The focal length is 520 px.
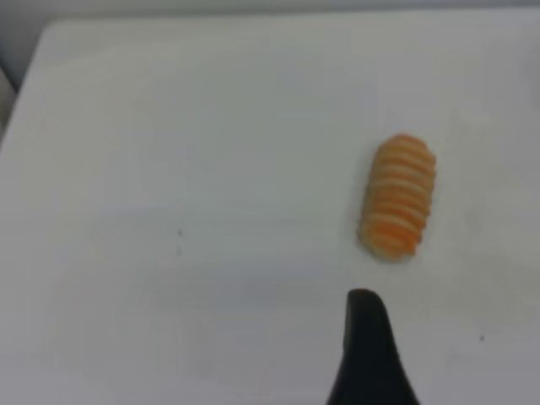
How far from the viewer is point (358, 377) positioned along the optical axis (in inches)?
3.54

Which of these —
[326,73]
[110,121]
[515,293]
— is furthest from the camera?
[326,73]

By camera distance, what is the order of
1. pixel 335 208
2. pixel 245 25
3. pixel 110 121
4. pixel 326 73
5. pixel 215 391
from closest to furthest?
pixel 215 391 → pixel 335 208 → pixel 110 121 → pixel 326 73 → pixel 245 25

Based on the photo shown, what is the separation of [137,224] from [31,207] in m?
0.114

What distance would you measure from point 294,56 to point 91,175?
0.961 feet

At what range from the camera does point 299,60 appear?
0.661 meters

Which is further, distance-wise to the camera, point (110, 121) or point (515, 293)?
point (110, 121)

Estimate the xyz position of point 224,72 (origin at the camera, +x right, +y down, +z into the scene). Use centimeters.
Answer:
(-6.5, -17.2, 65.0)

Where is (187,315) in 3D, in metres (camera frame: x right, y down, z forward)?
(-0.080, 0.097, 0.473)

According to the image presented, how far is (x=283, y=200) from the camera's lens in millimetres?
543

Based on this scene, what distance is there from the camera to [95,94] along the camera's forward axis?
0.629 meters

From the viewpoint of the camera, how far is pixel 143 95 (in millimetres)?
628

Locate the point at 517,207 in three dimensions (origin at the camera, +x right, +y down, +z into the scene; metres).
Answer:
(0.248, -0.002, 0.536)

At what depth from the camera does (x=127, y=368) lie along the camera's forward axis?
447mm

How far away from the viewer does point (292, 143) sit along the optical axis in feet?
1.926

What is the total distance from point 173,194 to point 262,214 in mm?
98

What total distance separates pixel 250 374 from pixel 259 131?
0.911 feet

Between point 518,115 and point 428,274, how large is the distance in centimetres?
24.7

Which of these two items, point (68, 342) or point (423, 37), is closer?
point (68, 342)

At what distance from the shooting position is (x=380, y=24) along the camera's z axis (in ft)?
2.290

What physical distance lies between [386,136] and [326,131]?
0.068m

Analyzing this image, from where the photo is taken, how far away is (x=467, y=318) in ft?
1.543
